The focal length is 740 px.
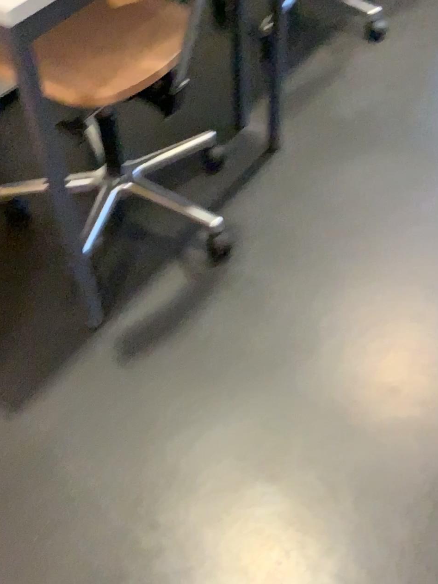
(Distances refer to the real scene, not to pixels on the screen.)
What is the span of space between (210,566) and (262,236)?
0.85 metres

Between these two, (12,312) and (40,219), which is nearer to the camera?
(12,312)

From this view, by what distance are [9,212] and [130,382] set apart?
0.68 metres

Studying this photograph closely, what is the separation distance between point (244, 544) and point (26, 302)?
785mm

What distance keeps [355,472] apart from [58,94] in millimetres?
918

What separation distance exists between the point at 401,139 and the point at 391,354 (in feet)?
2.55

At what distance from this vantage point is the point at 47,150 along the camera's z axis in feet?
6.87

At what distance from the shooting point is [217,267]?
1767 millimetres

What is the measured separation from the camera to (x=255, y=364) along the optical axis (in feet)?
5.10

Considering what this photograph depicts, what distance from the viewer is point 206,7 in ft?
6.61

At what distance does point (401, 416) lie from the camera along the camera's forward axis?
4.75 feet

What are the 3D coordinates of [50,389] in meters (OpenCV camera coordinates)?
(-0.35, 0.20, 1.54)

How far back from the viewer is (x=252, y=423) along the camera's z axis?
146cm

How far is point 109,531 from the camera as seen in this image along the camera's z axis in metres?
1.31

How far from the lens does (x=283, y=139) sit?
2.11m

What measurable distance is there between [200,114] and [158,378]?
3.15 ft

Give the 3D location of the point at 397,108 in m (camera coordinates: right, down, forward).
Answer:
(0.52, -0.54, 2.18)

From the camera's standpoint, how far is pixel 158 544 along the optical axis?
50.8 inches

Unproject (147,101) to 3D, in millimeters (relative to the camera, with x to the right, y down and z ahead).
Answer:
(-202, -543, 2132)
